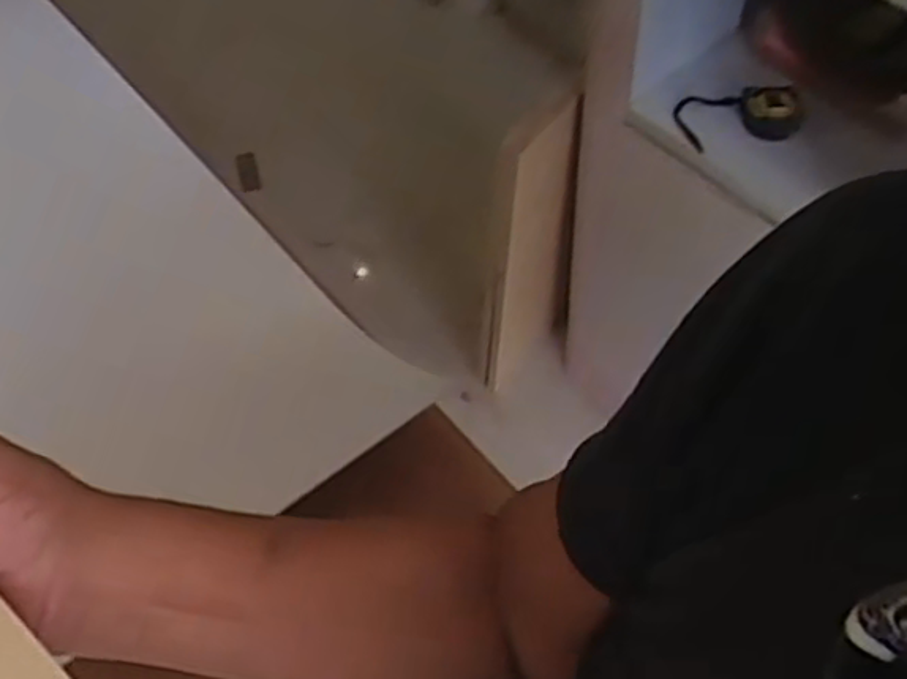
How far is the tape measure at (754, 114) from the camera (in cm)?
114.2
